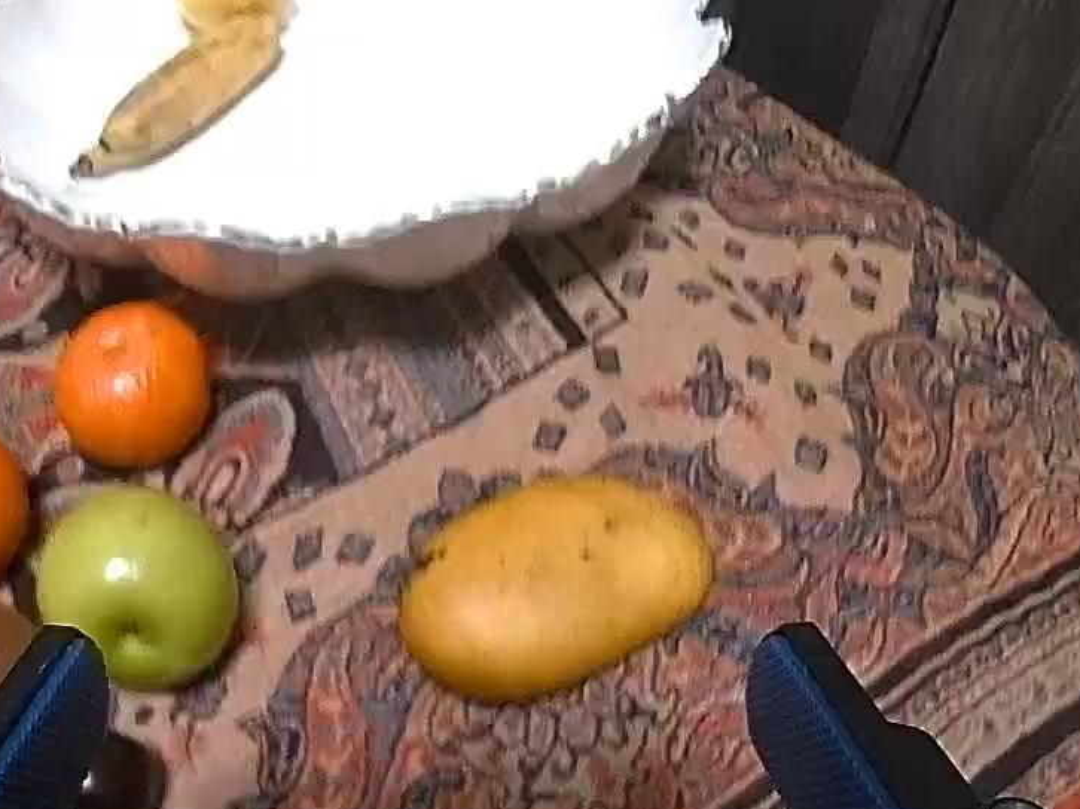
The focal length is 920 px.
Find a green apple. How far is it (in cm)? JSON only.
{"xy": [137, 586], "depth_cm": 19.2}
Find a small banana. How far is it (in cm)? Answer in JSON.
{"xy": [182, 94], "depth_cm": 31.7}
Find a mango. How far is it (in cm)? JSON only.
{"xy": [557, 586], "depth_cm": 19.7}
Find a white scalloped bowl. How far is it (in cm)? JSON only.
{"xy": [561, 188], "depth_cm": 24.5}
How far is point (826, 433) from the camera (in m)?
0.25
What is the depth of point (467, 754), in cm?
20.6
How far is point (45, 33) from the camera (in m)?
0.33
